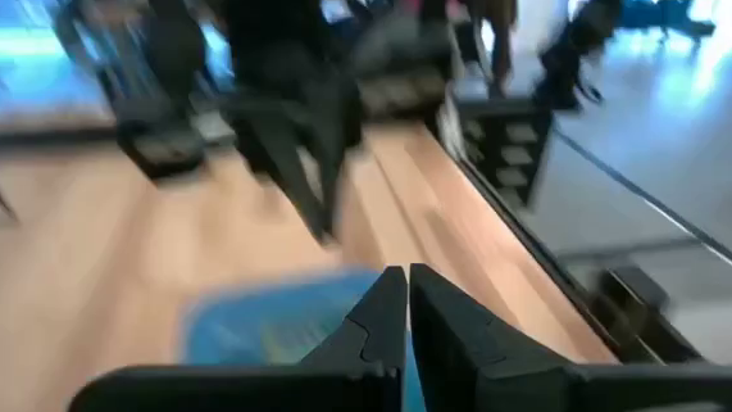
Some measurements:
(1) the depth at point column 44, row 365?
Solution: It's roughly 28.9 centimetres from the lens.
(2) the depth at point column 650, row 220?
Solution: It's roughly 200.5 centimetres from the lens.
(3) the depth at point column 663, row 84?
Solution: It's roughly 387.1 centimetres from the lens.
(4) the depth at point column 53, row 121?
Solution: It's roughly 60.9 centimetres from the lens.
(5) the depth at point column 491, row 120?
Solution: It's roughly 69.2 centimetres from the lens.
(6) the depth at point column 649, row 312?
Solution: It's roughly 27.7 centimetres from the lens.
